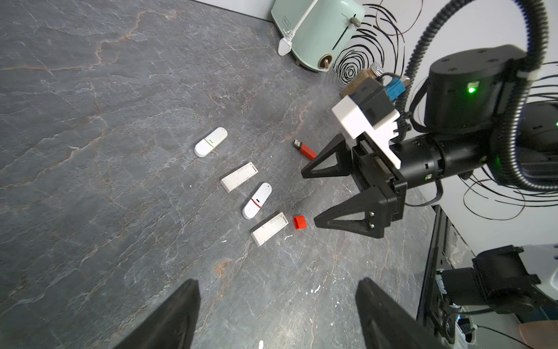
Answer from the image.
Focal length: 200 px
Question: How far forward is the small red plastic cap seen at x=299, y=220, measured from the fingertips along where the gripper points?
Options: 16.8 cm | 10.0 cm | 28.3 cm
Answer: 16.8 cm

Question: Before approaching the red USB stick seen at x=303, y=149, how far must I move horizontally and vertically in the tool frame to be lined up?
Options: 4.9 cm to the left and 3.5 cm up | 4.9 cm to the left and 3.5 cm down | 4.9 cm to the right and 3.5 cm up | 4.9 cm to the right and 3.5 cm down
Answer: 4.9 cm to the right and 3.5 cm down

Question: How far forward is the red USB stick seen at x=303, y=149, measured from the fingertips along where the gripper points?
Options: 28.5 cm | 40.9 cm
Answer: 28.5 cm

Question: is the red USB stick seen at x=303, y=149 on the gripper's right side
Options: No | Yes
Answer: Yes

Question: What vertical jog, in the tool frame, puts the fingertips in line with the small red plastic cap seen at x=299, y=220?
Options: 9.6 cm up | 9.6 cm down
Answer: 9.6 cm down

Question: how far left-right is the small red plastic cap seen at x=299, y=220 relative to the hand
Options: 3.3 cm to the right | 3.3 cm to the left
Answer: 3.3 cm to the right

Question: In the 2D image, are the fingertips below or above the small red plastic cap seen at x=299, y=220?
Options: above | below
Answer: below

